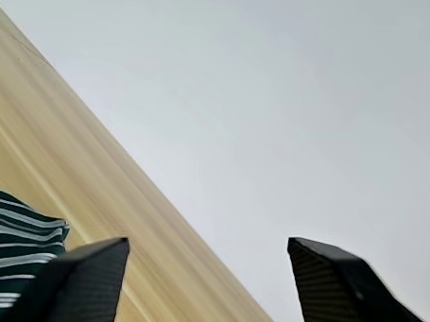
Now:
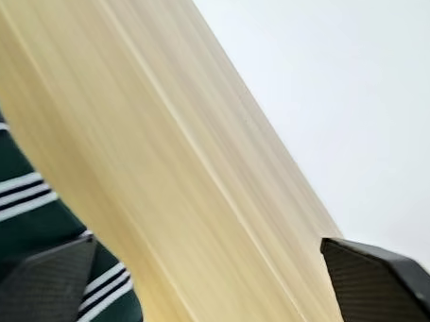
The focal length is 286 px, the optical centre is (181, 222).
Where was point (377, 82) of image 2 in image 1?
[243, 188]
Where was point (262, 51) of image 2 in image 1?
[163, 173]
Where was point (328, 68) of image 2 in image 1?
[209, 181]
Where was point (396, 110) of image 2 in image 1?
[260, 205]
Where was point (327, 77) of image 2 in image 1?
[210, 187]
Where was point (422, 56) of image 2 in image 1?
[267, 169]
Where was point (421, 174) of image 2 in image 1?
hidden
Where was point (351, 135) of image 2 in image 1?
[236, 225]
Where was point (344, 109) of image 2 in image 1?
[226, 207]
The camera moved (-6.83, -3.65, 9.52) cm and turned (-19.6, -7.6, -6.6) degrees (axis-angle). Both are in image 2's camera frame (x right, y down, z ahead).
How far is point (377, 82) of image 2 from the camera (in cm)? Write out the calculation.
In image 1: (243, 188)
Lens distortion: small
With the camera's turn undone = (243, 188) rotated by (19.6, 7.6, 6.6) degrees = (304, 88)
Parallax in x = 304 - 377 = -73 px
Pixels from centre = 304 - 181 = 123 px
Depth = (focal length · move right - pixels from centre · move ahead) / parallax = (286 · (-6.83) - 123 · 9.52) / (-73) = (-1953.38 - 1170.96) / (-73) = -3124.34 / (-73) = 42.8 cm
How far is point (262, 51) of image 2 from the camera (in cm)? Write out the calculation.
In image 1: (163, 173)
Lens distortion: small
With the camera's turn undone = (163, 173) rotated by (19.6, 7.6, 6.6) degrees = (214, 61)
Parallax in x = 214 - 262 = -48 px
Pixels from centre = 214 - 181 = 33 px
Depth = (focal length · move right - pixels from centre · move ahead) / parallax = (286 · (-6.83) - 33 · 9.52) / (-48) = (-1953.38 - 314.16) / (-48) = -2267.54 / (-48) = 47.2 cm
